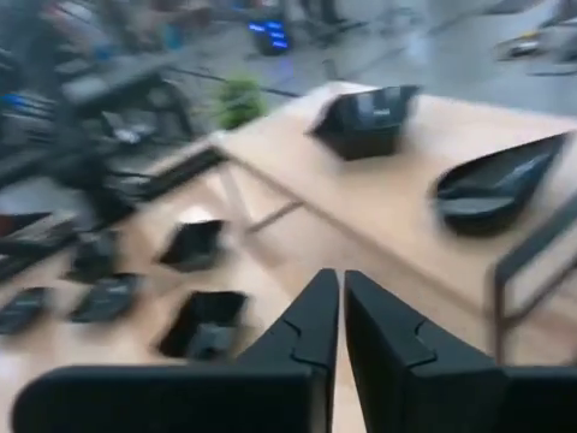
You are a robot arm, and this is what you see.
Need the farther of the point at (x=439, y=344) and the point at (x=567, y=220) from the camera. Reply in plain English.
The point at (x=567, y=220) is farther.

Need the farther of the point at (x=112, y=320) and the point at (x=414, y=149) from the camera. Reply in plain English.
The point at (x=112, y=320) is farther.

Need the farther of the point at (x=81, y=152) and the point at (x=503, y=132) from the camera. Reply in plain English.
The point at (x=81, y=152) is farther.

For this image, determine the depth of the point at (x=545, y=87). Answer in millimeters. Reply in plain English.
2519 mm from the camera.

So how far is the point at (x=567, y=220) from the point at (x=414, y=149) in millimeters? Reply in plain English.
Approximately 163 mm.

